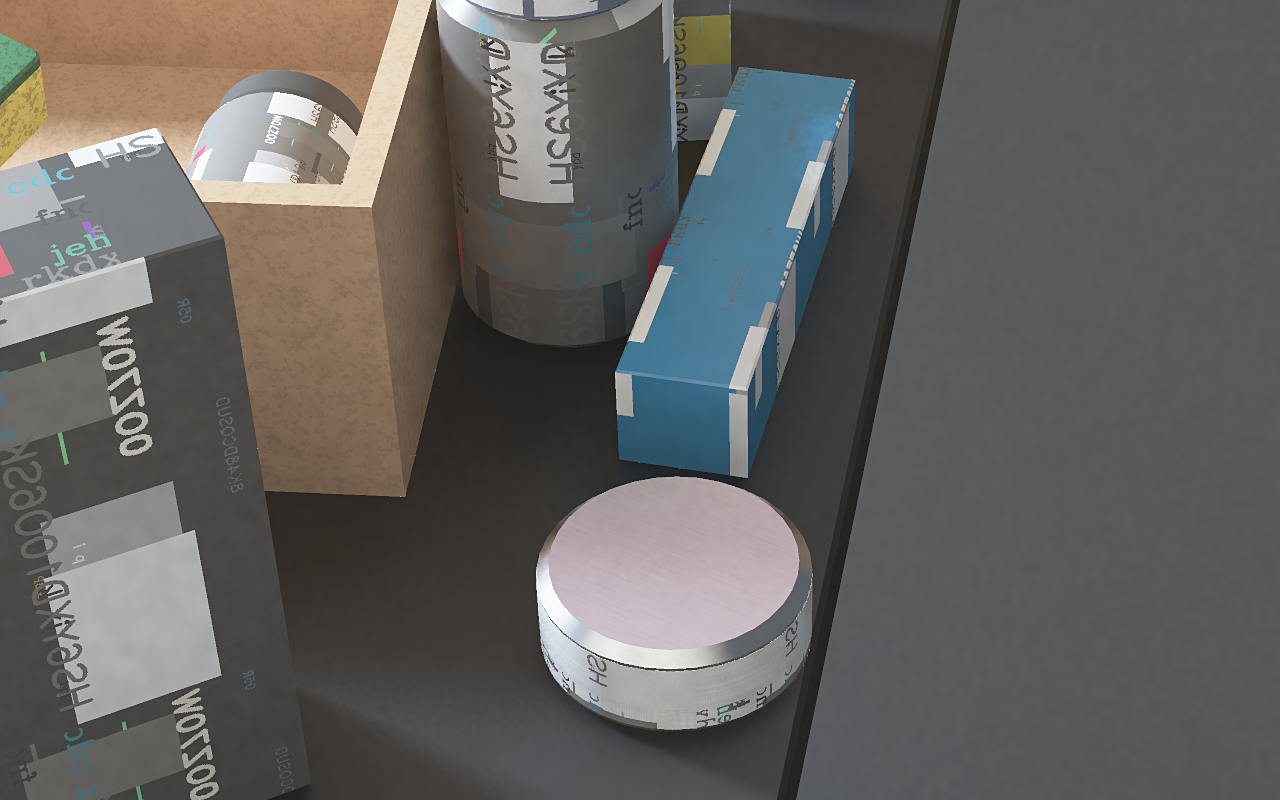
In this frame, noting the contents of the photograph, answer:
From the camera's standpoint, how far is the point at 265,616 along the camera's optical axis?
0.781 metres

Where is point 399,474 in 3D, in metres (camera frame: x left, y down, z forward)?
(0.080, 0.025, 0.921)

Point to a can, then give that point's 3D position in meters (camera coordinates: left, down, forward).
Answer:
[675, 603], at (-0.011, 0.061, 0.835)

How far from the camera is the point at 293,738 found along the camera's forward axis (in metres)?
0.815

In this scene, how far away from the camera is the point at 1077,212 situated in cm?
220.2

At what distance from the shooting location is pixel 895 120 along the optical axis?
1087 mm

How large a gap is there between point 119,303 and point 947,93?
5.584 feet

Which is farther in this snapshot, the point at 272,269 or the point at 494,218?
the point at 494,218

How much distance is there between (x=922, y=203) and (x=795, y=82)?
1.192 metres

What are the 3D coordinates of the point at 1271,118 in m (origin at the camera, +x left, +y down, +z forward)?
(-0.523, -0.233, 2.293)

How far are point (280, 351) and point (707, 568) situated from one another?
0.521ft

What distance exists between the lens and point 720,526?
33.86 inches

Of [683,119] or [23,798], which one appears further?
[683,119]

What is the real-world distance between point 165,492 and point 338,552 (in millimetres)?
173

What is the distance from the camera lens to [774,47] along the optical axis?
3.707 ft

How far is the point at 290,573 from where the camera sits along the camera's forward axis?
90.1 cm

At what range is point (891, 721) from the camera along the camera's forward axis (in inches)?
70.42

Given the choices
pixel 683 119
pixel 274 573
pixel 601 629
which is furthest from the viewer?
pixel 683 119
